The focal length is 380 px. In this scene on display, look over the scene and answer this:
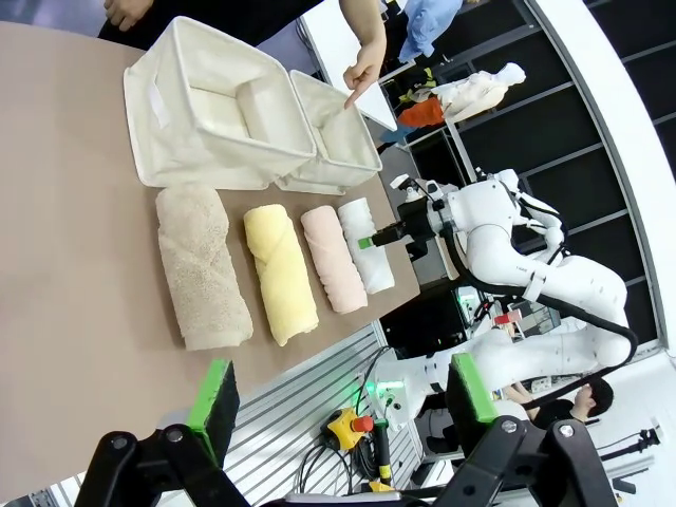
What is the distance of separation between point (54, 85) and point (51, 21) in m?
1.327

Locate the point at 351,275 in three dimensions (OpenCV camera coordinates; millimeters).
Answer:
(28, 31, 757)

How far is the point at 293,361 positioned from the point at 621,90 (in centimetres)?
460.9

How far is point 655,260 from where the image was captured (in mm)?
3168

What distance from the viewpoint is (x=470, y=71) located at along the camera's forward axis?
4.156 m

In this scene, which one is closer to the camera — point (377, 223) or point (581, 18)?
point (377, 223)

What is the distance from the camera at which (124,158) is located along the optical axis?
460mm

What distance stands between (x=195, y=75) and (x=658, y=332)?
494.4cm

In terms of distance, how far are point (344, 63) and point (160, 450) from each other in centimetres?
156.8

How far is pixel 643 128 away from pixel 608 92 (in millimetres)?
564

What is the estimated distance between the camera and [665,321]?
10.187 ft

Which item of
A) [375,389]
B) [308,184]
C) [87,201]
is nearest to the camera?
[87,201]

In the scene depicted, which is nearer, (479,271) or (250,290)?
(250,290)

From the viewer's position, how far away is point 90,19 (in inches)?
49.07

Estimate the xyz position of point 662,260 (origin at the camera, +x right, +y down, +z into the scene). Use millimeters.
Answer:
(3572, 9, 3115)

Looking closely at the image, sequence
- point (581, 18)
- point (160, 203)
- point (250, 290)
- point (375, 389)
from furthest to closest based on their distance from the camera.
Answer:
point (581, 18) → point (375, 389) → point (250, 290) → point (160, 203)

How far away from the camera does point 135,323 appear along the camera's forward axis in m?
0.408

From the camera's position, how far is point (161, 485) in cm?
9.1

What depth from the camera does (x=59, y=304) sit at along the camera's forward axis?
33.3cm

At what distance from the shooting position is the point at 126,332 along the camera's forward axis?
0.394 metres

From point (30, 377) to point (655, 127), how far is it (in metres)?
4.979

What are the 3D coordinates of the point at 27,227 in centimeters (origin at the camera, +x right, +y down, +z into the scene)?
(-33.7, -3.5, 32.1)

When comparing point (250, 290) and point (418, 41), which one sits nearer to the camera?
point (250, 290)
